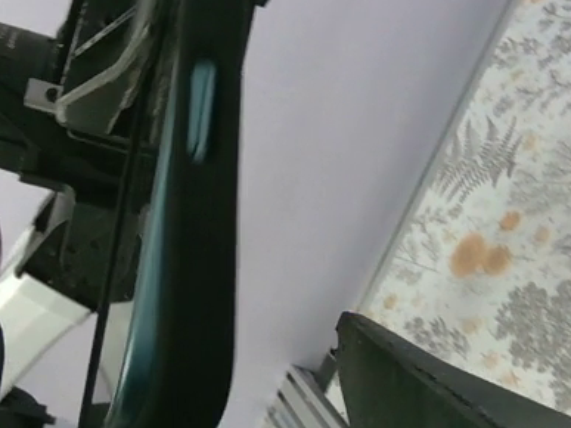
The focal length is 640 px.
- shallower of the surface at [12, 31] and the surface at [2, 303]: The surface at [12, 31].
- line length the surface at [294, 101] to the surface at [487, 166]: 243mm.
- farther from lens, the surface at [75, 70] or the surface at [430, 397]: The surface at [75, 70].
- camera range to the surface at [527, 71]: 710mm.
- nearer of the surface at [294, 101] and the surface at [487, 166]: The surface at [487, 166].
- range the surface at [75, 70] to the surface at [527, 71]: 592mm.
